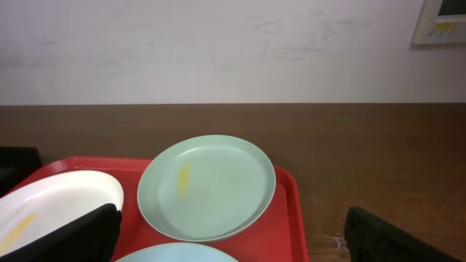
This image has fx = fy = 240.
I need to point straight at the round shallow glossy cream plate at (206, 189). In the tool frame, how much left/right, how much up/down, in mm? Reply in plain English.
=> Go 36mm left and 147mm down.
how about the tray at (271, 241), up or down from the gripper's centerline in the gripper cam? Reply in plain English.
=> I'd say down.
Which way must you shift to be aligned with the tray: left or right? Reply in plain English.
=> Going by the photo, right.
